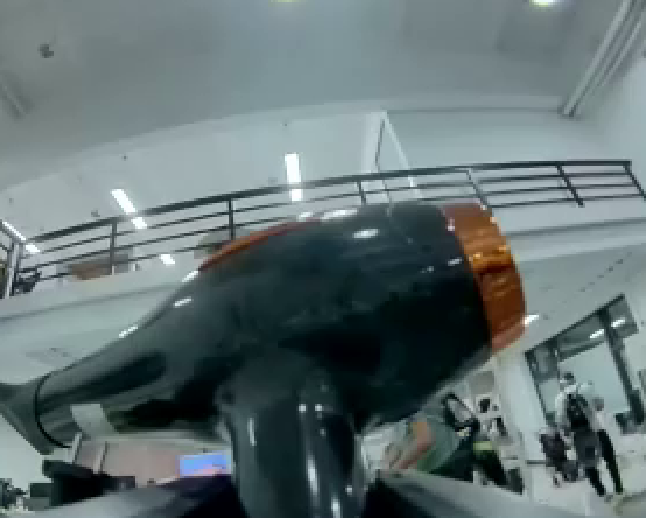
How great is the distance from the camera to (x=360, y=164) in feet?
16.033

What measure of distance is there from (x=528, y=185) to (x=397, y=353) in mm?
3893

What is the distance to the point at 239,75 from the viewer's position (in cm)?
376.0

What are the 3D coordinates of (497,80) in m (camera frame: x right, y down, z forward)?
(2.131, -2.213, 3.902)

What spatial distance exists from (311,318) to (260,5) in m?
4.225

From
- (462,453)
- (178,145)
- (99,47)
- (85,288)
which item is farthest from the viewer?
(178,145)

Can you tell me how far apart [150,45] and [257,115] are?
57.22 inches

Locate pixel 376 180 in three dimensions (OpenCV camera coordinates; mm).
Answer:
(528, -774, 3450)

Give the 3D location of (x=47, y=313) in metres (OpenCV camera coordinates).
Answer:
(-2.503, 0.454, 2.682)

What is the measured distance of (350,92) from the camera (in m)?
3.837

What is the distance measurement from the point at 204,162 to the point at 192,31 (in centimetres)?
161.6

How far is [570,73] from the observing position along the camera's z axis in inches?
146.66

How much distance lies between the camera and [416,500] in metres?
0.074

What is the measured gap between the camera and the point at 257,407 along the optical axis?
0.093 meters

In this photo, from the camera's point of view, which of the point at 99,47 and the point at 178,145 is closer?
the point at 99,47

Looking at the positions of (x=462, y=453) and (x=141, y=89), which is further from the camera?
(x=141, y=89)

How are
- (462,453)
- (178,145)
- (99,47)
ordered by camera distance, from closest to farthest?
(462,453), (99,47), (178,145)

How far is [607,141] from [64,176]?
6.890 meters

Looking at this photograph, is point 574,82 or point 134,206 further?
point 134,206

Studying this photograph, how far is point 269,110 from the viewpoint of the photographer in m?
3.814

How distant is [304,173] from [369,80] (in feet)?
5.098

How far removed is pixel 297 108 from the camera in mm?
3822

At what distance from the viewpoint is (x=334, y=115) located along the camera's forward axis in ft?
12.866
